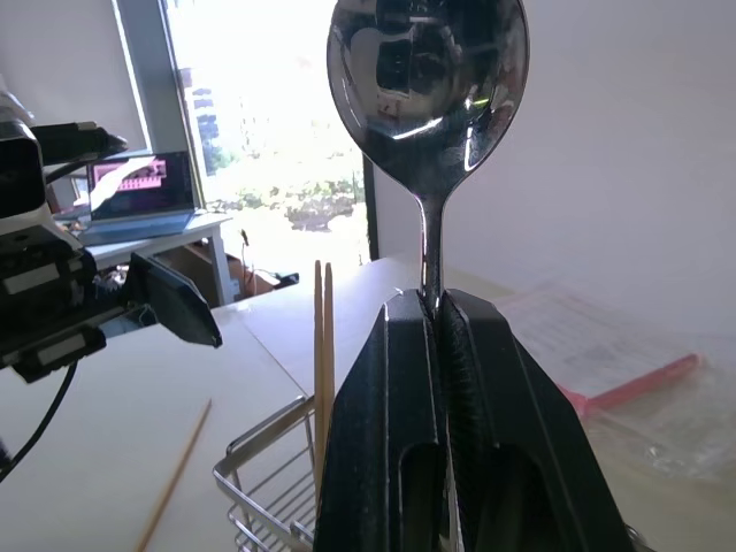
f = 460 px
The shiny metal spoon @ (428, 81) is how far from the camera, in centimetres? Close to 10.7 cm.
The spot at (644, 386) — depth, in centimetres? I'd say 45.8 cm.
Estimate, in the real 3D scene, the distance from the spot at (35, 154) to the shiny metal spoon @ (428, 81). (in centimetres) That's roughly 17.0 cm.
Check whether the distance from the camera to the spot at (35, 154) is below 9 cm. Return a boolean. False
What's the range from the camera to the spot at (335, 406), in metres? 0.066 m from the camera.
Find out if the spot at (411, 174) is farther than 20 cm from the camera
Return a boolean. False
